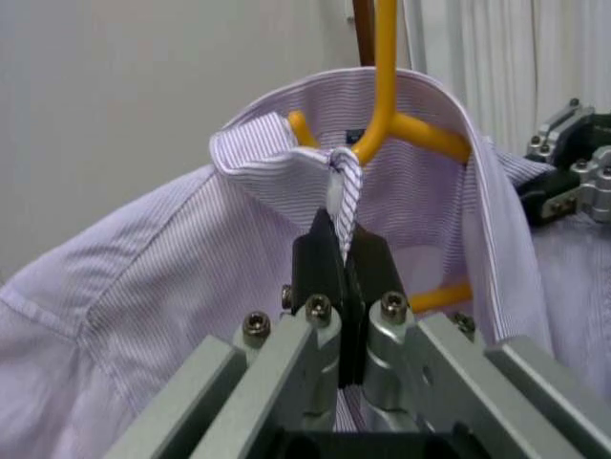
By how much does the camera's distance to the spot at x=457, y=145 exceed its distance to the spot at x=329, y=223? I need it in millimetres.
22 mm.
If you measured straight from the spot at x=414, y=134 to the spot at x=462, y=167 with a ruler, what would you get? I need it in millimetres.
33 mm.
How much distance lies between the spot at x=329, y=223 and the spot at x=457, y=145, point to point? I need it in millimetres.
74 mm.
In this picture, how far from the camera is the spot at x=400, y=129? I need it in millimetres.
146 mm.
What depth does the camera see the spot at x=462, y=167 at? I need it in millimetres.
159 mm.
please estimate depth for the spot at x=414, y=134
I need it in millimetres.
147 mm.
